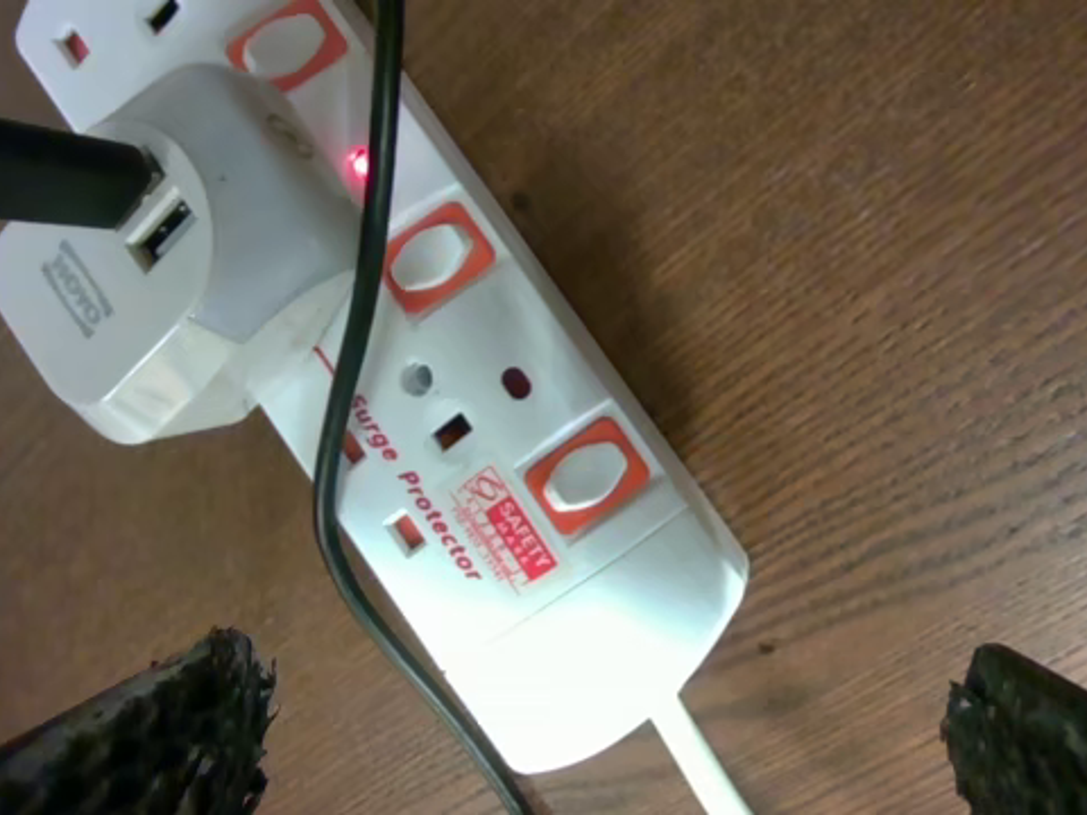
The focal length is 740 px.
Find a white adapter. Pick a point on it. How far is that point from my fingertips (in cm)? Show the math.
Where the fingertips would meet: at (614, 674), depth ~ 9.5 cm
White adapter: at (166, 313), depth ~ 12.9 cm
Forward = object depth - fingertip depth = 12.9 - 9.5 = 3.4 cm
Right of the fingertips ~ -7.9 cm
Down from the fingertips ~ -5.1 cm
Total distance = sqrt(forward**2 + right**2 + down**2) = sqrt(3.4**2 + (-7.9)**2 + (-5.1)**2) = 10.0 cm
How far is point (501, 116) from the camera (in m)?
0.175
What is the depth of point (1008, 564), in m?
0.157
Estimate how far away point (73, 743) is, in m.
0.064
